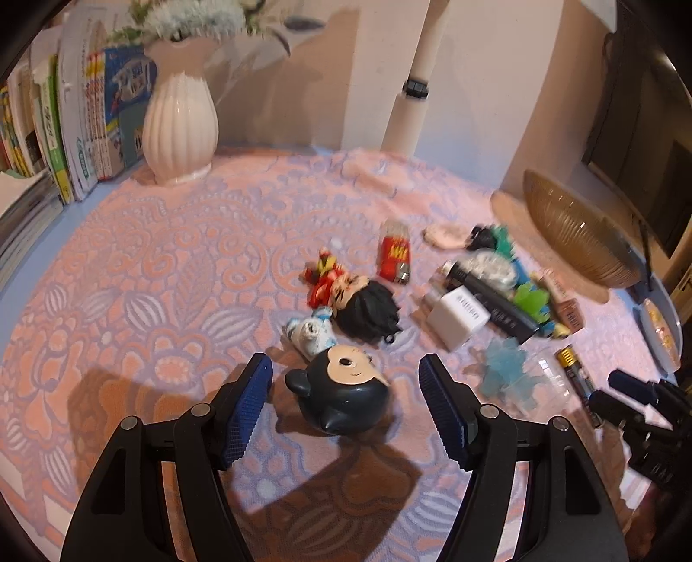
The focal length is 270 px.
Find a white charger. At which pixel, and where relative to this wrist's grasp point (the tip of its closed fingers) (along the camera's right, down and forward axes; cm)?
[459,318], offset (6.7, -1.8, 1.2)

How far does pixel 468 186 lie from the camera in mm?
344

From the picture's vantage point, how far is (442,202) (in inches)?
10.98

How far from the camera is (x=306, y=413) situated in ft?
0.310

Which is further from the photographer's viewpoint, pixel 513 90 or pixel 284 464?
pixel 513 90

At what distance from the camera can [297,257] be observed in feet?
0.612

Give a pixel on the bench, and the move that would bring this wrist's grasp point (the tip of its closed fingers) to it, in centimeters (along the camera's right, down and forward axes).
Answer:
(152, 277), offset (-12.8, -4.2, 1.5)

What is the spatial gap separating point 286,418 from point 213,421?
4.8 centimetres

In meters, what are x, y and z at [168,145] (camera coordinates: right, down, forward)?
(-0.173, -0.143, 0.194)

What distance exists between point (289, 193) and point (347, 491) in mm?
246

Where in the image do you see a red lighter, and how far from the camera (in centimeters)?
(394,255), 19.5 centimeters

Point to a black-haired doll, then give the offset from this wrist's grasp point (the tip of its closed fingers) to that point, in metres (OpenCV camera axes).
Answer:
(359, 298), offset (0.009, -0.029, 0.009)

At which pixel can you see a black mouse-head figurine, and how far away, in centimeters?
(344, 400), 9.0 centimeters

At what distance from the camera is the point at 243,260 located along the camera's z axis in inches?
6.83

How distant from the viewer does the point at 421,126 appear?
1.003 ft

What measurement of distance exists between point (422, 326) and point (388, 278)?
4.2 cm

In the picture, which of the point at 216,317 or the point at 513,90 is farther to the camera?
the point at 513,90

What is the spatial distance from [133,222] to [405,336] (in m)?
0.245

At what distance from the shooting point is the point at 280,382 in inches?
4.83

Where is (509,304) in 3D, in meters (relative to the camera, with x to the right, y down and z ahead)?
(0.119, 0.011, 0.163)

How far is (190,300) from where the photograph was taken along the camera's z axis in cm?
14.2

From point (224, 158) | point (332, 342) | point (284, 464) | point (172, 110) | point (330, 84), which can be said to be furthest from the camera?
point (330, 84)
